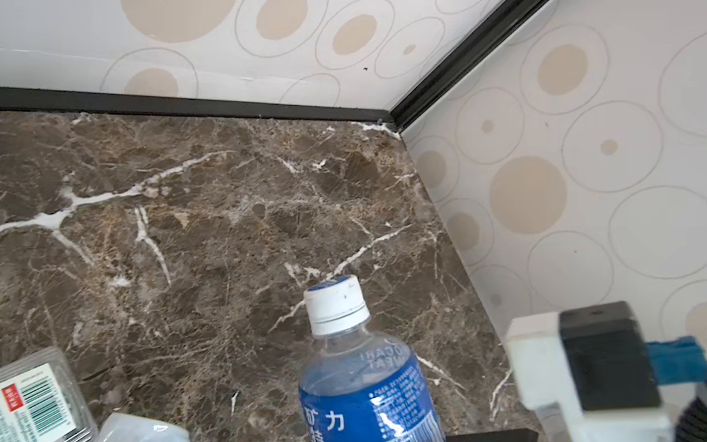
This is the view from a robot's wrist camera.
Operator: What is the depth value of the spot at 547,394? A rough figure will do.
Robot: 170 mm
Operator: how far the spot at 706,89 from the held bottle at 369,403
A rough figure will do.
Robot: 530 mm
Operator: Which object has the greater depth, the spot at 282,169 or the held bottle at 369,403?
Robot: The spot at 282,169
